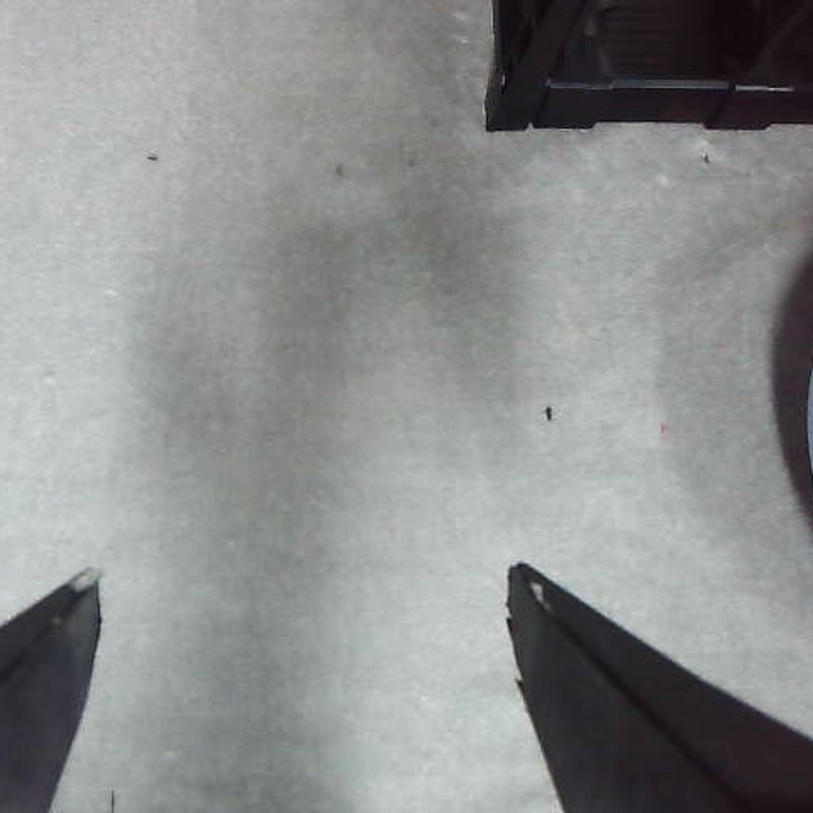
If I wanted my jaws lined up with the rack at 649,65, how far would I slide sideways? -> Right: 136 mm.
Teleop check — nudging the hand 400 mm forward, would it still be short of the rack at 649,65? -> No.
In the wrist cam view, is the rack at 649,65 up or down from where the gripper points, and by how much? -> Up: 91 mm.
